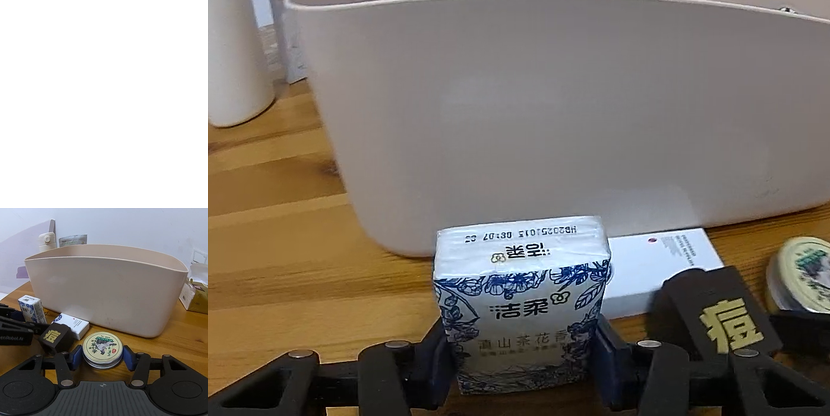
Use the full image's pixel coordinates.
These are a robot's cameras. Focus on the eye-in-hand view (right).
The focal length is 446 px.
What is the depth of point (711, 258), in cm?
18.2
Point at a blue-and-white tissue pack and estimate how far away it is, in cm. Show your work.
Position in the image: (523, 310)
Endpoints: (439, 312), (602, 299)
Span in the image = √((602 − 439)² + (312 − 299)²) = 164 px
Physical span ≈ 4.4 cm
Distance = focal length × physical span ÷ span in the image = 446 × 4.4 ÷ 164 = 12.0 cm
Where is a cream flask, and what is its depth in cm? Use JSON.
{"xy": [211, 12], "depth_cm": 23.5}
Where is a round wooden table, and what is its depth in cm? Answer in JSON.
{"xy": [229, 245], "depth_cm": 20.6}
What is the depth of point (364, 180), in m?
0.16
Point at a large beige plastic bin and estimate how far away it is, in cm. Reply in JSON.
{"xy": [586, 114], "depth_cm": 14.3}
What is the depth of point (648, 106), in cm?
14.3
